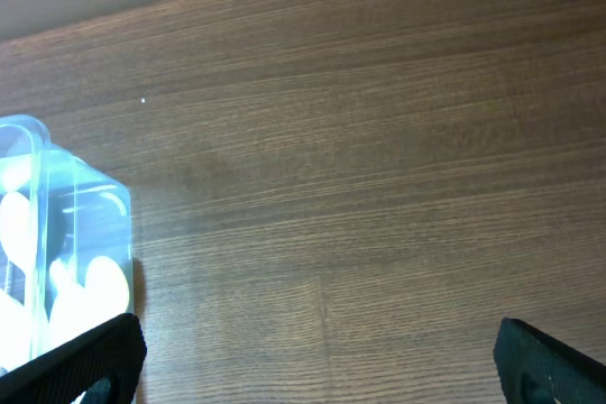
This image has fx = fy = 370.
<question>Left or right of the claw is the container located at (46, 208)?</question>
<answer>left</answer>
